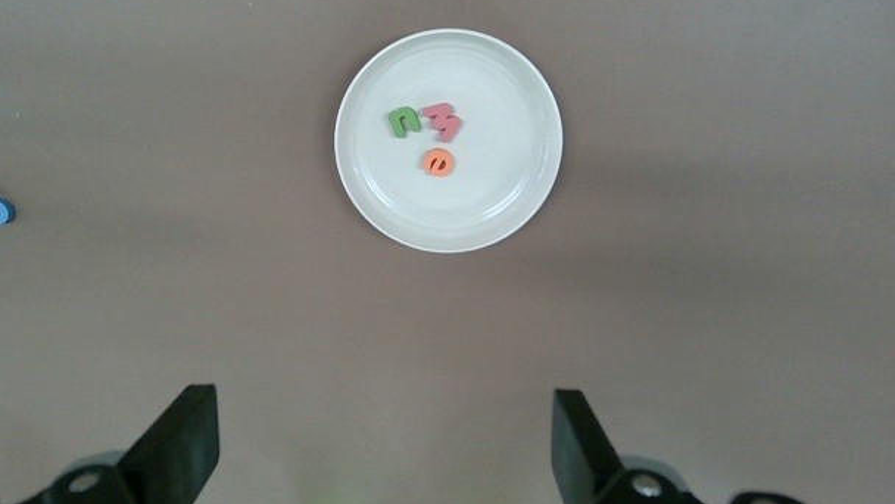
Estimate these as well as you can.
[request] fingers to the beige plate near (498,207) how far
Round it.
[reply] 0.37 m.
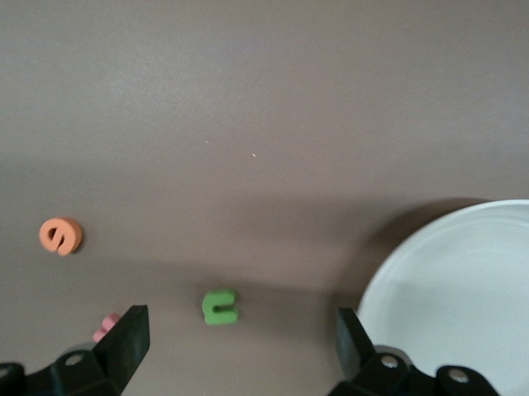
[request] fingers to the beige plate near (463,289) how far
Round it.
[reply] 0.16 m.
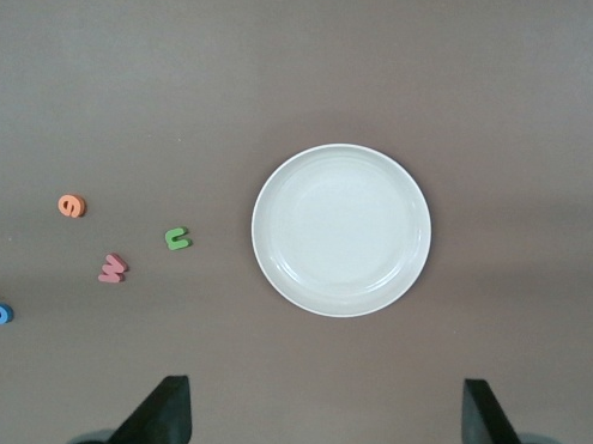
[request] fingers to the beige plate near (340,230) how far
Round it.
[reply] 0.37 m.
